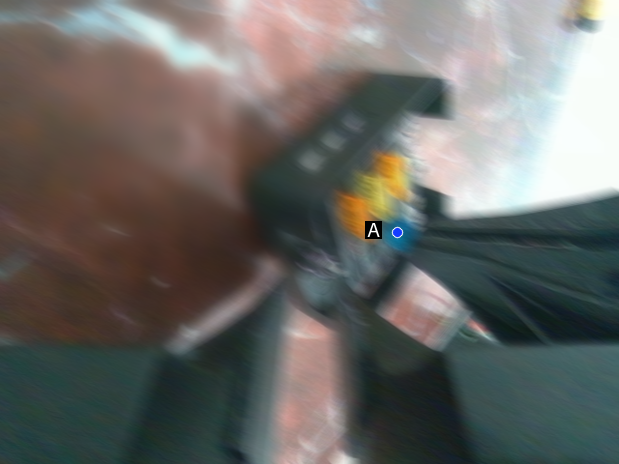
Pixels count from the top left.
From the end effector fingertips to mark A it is 51 mm.
